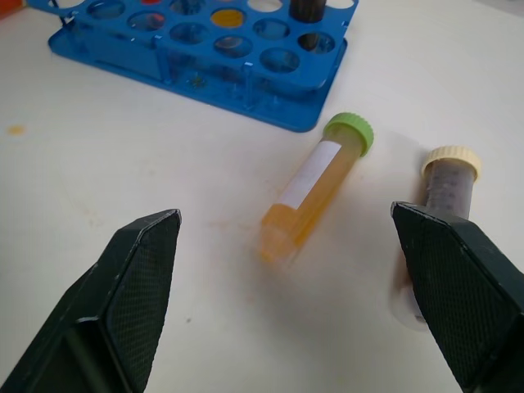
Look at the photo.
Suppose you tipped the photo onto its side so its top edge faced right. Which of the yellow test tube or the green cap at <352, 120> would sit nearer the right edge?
the green cap
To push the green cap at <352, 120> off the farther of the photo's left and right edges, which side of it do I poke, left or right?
right
